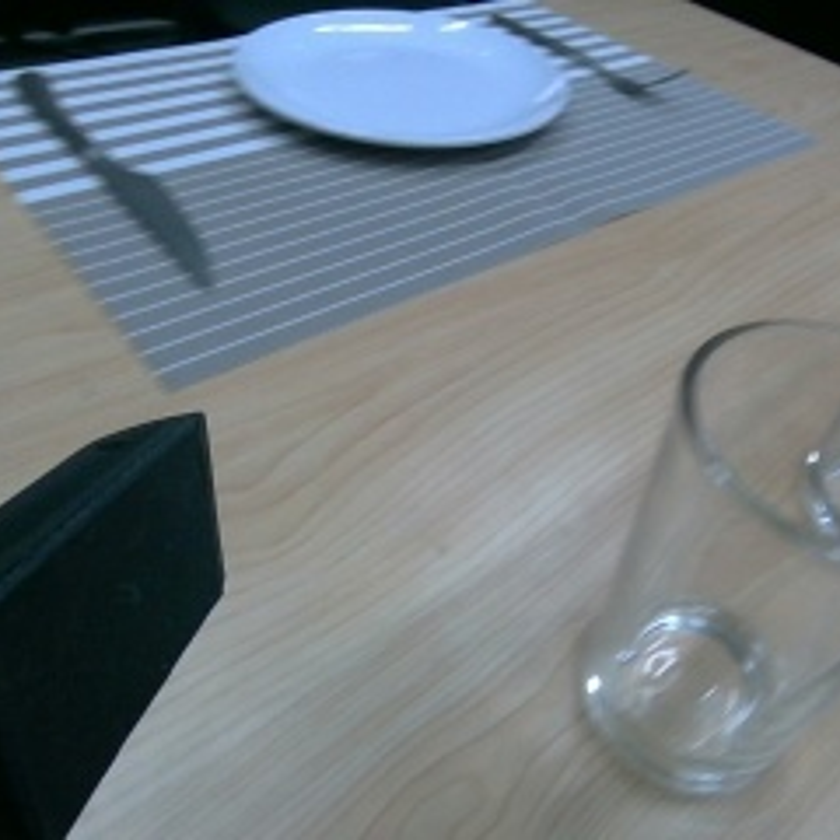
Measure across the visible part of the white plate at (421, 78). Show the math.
Actual span ≈ 19.7 cm
Edges: (239, 78), (561, 78)
Apparent span = 561 - 239 = 322 px
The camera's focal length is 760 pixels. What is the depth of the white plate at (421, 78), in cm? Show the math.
Depth = focal length · actual span / apparent span = 760 · 19.7 / 322 = 46.5 cm
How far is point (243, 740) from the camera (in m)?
0.194
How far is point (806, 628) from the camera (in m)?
0.134
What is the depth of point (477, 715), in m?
0.206
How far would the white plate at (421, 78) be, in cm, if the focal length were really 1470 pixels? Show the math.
Depth = focal length · actual span / apparent span = 1470 · 19.7 / 322 = 89.9 cm
